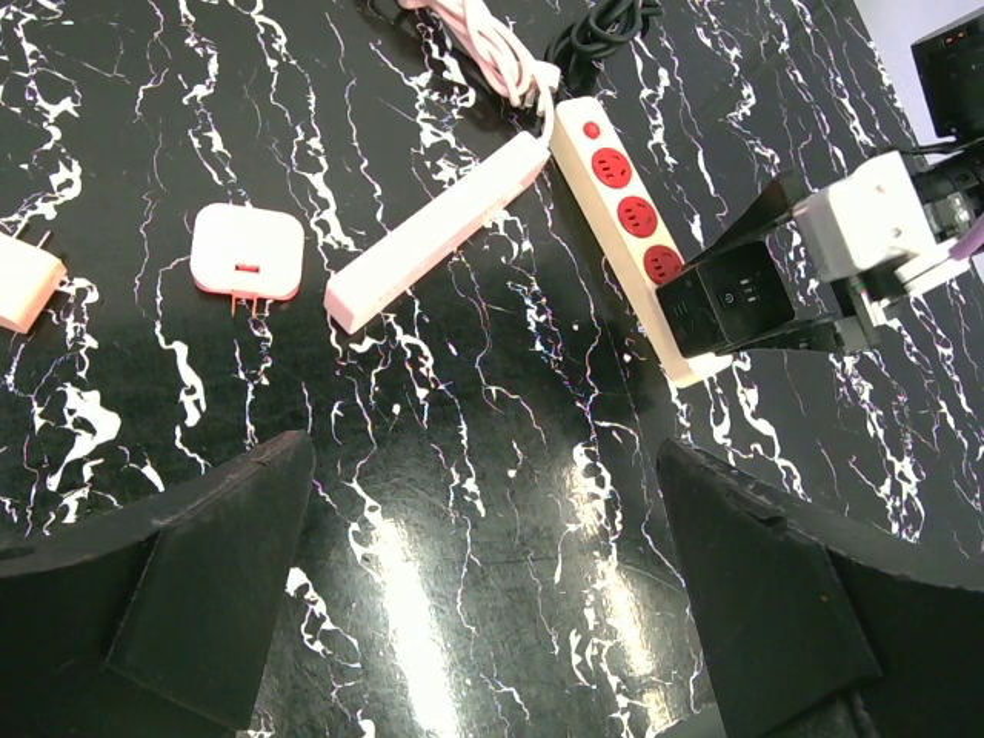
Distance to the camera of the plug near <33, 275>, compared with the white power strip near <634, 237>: closer.
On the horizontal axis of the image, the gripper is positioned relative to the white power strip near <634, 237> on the left.
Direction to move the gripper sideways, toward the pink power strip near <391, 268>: left.
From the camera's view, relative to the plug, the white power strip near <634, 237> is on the right.
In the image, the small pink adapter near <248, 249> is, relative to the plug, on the right.
